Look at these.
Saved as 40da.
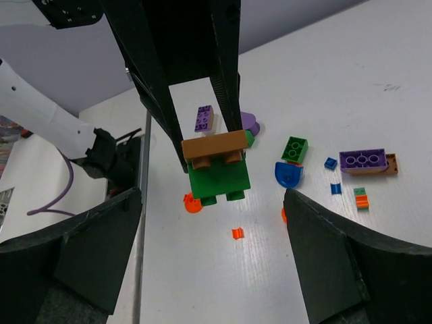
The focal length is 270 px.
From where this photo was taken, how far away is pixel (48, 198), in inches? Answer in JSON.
{"value_in": 29.1}
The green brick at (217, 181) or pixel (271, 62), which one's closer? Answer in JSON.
{"value": "green brick at (217, 181)"}
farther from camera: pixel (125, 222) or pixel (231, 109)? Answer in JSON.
{"value": "pixel (231, 109)"}
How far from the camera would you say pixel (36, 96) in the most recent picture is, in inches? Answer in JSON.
{"value_in": 16.6}
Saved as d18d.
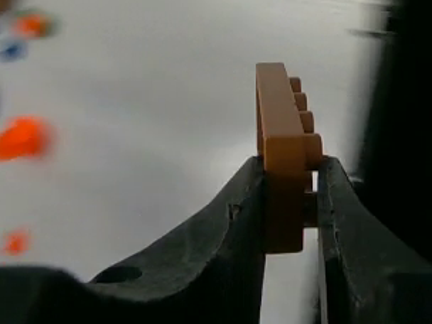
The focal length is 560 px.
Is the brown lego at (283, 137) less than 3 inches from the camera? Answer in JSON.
{"value": false}
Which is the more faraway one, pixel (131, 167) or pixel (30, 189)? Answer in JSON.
{"value": "pixel (30, 189)"}
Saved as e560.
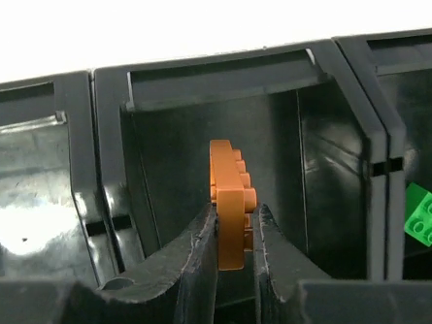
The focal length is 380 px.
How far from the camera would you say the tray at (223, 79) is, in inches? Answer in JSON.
{"value_in": 7.2}
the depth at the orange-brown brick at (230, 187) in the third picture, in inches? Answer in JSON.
{"value_in": 5.3}
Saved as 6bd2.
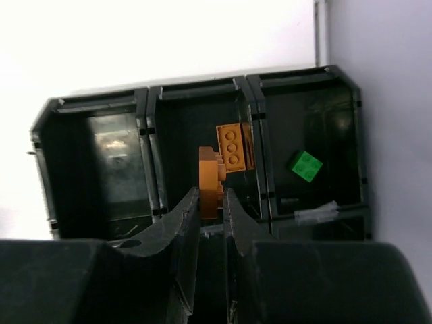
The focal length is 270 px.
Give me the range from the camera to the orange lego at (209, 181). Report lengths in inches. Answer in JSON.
{"value_in": 5.5}
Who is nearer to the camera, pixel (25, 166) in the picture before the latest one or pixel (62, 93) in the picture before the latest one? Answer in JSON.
{"value": "pixel (62, 93) in the picture before the latest one"}
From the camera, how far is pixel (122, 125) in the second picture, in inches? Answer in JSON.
{"value_in": 18.6}
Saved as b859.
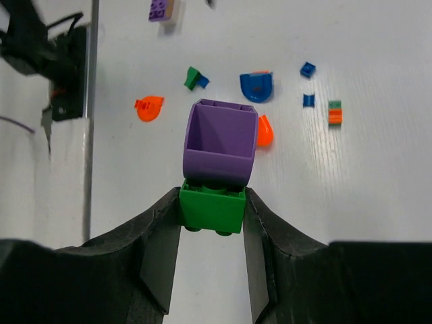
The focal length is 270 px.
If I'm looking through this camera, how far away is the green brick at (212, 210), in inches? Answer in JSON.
{"value_in": 4.8}
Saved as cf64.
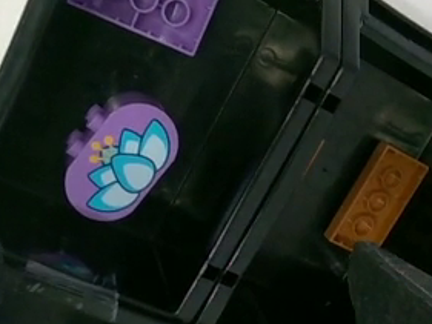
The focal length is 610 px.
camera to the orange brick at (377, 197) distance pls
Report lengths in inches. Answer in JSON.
{"value_in": 13.9}
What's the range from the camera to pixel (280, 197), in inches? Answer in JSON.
{"value_in": 10.3}
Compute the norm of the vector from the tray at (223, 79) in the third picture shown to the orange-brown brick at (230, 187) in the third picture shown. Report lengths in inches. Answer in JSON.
{"value_in": 2.7}
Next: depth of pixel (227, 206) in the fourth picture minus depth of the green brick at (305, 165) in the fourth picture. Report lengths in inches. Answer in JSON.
{"value_in": -10.0}
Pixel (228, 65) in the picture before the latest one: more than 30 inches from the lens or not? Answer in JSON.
{"value": false}
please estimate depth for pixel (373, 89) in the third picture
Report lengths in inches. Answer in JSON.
{"value_in": 6.9}
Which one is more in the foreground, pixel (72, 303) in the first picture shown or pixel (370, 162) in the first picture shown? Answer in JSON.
{"value": "pixel (72, 303) in the first picture shown"}
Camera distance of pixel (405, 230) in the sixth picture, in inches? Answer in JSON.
{"value_in": 14.0}
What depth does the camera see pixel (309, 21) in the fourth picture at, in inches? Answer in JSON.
{"value_in": 14.6}
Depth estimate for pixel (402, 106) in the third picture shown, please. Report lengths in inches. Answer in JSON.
{"value_in": 9.6}
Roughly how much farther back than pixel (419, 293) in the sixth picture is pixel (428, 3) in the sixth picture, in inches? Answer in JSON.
{"value_in": 9.2}
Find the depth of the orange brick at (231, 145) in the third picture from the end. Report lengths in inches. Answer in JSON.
{"value_in": 14.4}
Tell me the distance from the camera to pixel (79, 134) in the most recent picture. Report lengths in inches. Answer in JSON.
{"value_in": 11.9}
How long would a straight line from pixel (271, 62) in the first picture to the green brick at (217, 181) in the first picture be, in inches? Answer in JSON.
{"value_in": 21.6}
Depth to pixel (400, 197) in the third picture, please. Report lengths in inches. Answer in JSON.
{"value_in": 6.8}
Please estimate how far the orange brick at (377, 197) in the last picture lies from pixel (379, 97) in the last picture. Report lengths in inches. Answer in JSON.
{"value_in": 2.3}
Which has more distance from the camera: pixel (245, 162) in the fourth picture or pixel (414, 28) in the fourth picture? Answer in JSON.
{"value": "pixel (245, 162) in the fourth picture"}
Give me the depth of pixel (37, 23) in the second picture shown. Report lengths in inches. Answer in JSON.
{"value_in": 19.5}
